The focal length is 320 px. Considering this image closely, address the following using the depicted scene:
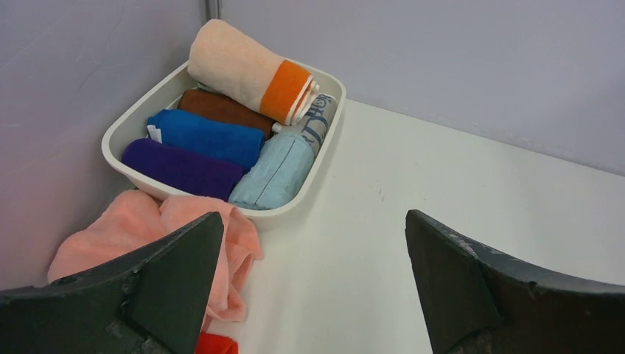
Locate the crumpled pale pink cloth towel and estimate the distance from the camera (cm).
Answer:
[118, 236], 36.4 cm

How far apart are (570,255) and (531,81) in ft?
1.042

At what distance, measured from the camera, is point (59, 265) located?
1.198 ft

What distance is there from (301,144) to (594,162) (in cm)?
65.6

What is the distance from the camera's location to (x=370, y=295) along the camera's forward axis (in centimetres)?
41.0

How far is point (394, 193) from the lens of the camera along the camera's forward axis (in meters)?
0.535

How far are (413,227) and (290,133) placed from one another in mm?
380

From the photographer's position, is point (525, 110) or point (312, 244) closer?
point (312, 244)

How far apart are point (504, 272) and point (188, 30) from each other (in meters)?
0.632

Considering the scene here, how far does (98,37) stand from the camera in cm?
37.5

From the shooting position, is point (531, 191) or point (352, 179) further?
point (531, 191)

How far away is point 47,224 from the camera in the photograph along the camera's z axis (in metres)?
0.371

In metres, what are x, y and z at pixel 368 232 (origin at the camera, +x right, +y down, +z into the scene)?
(0.076, 0.081, 0.473)

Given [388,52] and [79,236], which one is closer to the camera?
[79,236]

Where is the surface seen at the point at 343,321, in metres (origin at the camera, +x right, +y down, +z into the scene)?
(0.031, 0.172, 0.383)

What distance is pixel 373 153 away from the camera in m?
0.593

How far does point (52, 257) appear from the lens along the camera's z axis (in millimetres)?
388

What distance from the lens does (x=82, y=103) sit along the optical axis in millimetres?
378
